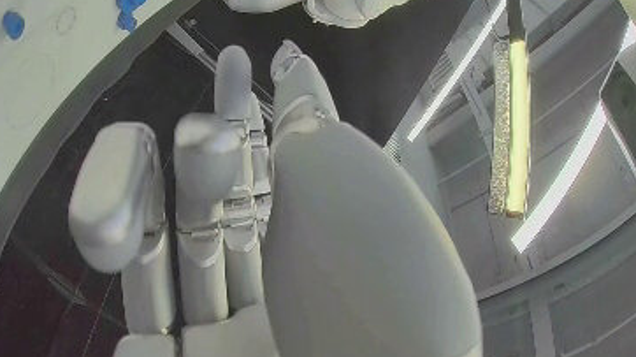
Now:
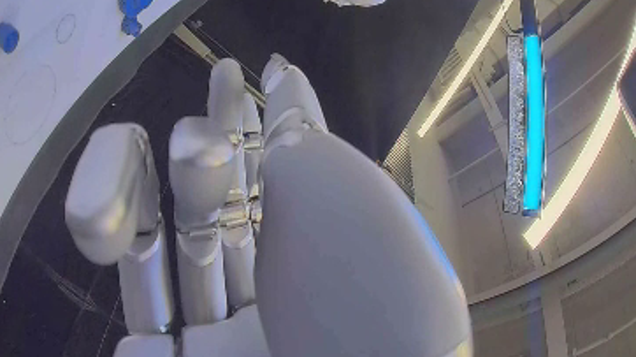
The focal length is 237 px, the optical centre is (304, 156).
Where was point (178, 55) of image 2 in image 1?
[170, 53]
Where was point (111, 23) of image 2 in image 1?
[108, 18]
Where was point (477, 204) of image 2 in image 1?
[465, 209]
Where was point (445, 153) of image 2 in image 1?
[435, 158]
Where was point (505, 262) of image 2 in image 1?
[493, 266]
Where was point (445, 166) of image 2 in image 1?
[434, 170]
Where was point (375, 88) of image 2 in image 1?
[364, 92]
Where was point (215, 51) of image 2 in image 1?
[207, 51]
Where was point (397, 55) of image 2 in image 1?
[387, 59]
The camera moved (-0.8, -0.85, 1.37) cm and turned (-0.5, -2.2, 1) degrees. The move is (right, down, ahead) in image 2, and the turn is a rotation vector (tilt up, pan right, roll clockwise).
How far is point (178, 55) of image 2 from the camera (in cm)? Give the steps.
Same point in image 1: (170, 53)
Lens distortion: too large to triangulate
Estimated depth ≈ 82.3 cm
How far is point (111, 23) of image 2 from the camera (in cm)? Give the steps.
Same point in image 1: (108, 18)
Lens distortion: too large to triangulate
Estimated depth ≈ 20.6 cm
